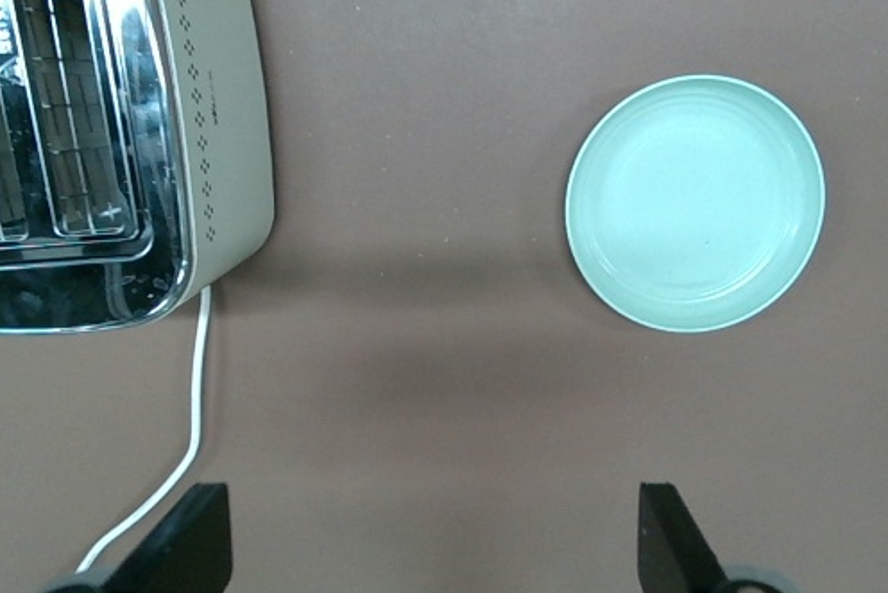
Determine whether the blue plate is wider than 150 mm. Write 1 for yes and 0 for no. 1
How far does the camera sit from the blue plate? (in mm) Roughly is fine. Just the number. 543
